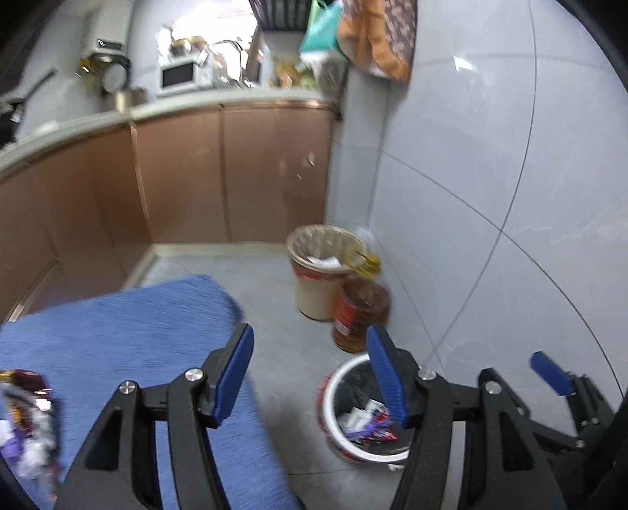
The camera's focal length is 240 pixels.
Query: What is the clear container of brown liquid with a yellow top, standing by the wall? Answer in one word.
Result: Bottle
Query: Give me the depth of the blue cloth located at <130, 334>. Answer in a sentence.
Result: Looking through the camera, the blue cloth located at <130, 334> is about 25.3 centimetres away.
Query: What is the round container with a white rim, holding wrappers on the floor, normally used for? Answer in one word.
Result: Trash
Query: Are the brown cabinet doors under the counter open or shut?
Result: The brown cabinet doors are shut.
